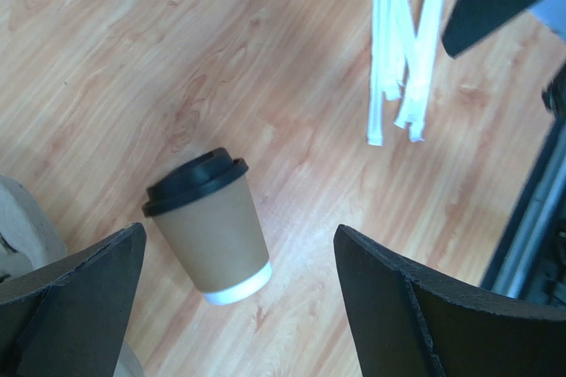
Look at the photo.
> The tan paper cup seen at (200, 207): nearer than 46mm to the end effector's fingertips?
no
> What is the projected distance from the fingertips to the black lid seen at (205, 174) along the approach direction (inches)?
3.0in
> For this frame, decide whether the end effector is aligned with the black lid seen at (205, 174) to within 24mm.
no
